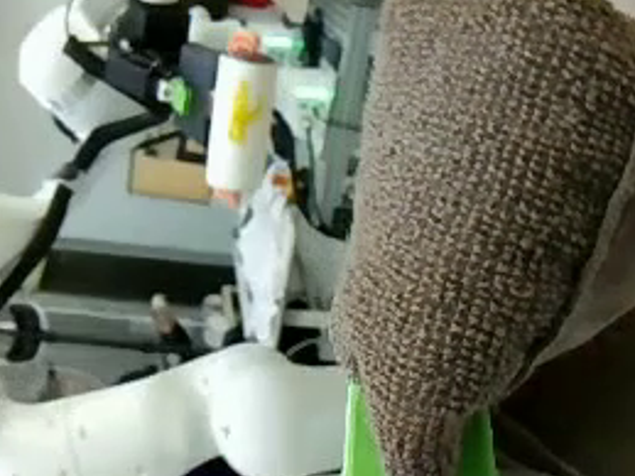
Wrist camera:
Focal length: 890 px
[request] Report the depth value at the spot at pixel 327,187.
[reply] 243.1 centimeters
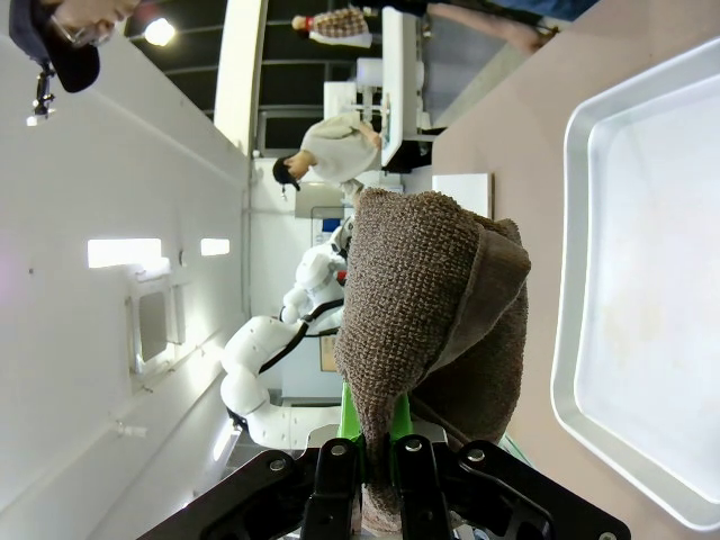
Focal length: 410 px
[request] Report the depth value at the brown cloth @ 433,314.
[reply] 11.4 centimeters
